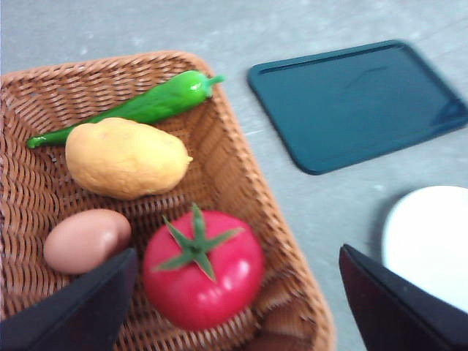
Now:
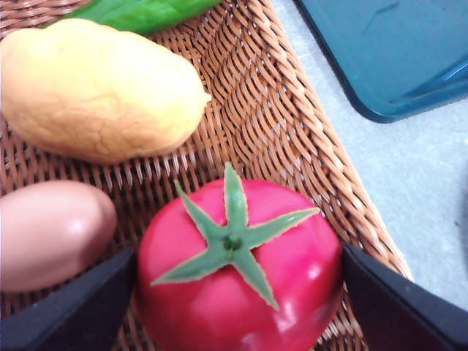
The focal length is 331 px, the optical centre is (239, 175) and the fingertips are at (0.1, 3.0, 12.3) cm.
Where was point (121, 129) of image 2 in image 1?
[137, 177]
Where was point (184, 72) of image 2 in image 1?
[174, 144]
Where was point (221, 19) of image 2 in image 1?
[201, 112]
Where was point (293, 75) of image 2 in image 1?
[240, 147]
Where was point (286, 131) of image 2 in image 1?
[237, 179]
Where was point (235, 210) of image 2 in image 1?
[198, 230]
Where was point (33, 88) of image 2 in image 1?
[89, 156]
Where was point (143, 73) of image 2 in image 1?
[151, 147]
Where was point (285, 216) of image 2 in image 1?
[225, 233]
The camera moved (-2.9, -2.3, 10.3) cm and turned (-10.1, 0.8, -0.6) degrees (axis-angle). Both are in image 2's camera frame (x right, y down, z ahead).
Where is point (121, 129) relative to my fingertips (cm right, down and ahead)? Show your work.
In image 1: (137, 177)
Lens distortion: small, but the parallax is too slight for a reliable depth
Depth by eye ≈ 14.6 cm
Right of the camera = (x - centre x) × depth / focal length = (121 - 239) × 14.6 / 331 = -5.2 cm
Down from the camera = (y - centre y) × depth / focal length = (129 - 175) × 14.6 / 331 = -2.0 cm
Offset = (right, down, depth) - fingertips = (-5.2, -2.0, 14.6) - (0.1, 3.0, 12.3) = (-5.3, -5.0, 2.3) cm
Would the fingertips close on that exact spot? no
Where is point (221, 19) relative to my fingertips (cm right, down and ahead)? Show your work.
In image 1: (201, 112)
Lens distortion: small
Corrected for the turn = (201, 112) rotated by (10.1, -0.8, 0.6) degrees = (195, 48)
Disparity in y = 48 - 19 = 29 px
Pixels from centre = 48 - 175 = -127 px
Depth = (focal length × move down - pixels from centre × move ahead) / disparity = (331 × (-2.3) - (-127) × 10.3) / 29 = (-761.3 - (-1308.1)) / 29 = 546.8 / 29 = 18.9 cm
Right of the camera = (x - centre x) × depth / focal length = (221 - 239) × 18.9 / 331 = -1.0 cm
Down from the camera = (y - centre y) × depth / focal length = (19 - 175) × 18.9 / 331 = -8.9 cm
Offset = (right, down, depth) - fingertips = (-1.0, -8.9, 18.9) - (0.1, 3.0, 12.3) = (-1.1, -11.9, 6.6) cm
Would the fingertips close on that exact spot? no
